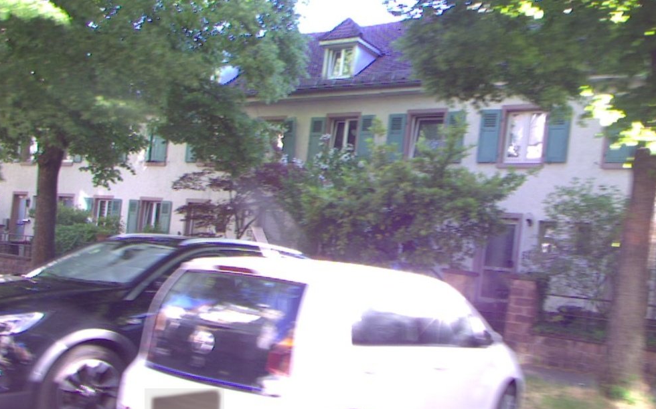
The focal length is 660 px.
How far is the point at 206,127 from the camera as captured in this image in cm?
1593

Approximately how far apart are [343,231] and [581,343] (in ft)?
17.1

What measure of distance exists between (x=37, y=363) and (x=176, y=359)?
1464 millimetres

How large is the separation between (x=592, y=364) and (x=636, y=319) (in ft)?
12.5

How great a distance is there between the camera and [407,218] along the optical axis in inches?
597

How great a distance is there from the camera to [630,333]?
7469 millimetres

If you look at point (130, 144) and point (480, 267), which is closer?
point (480, 267)

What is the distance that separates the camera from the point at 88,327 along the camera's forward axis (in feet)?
16.7

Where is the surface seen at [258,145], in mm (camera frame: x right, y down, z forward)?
(-1705, -1420, 17741)

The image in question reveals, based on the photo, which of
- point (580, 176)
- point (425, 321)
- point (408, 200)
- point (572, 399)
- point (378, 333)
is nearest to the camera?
point (378, 333)

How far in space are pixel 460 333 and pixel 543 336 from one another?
720 cm

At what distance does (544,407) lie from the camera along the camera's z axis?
705 cm

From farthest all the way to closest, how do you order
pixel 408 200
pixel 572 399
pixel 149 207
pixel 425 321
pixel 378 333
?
pixel 149 207 > pixel 408 200 > pixel 572 399 > pixel 425 321 > pixel 378 333

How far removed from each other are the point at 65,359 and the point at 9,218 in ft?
96.6

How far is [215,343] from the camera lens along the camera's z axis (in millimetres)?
3823

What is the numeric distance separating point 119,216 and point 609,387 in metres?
22.5

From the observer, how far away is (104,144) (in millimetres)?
15846

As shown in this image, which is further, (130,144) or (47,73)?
(130,144)

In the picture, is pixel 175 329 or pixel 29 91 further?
pixel 29 91

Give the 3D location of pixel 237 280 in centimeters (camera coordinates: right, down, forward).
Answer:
(-53, 45, 407)

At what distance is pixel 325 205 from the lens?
13.7 meters

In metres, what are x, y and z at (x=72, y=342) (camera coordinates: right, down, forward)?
(-1.87, 1.00, 5.09)

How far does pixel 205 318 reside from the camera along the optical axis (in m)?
4.25
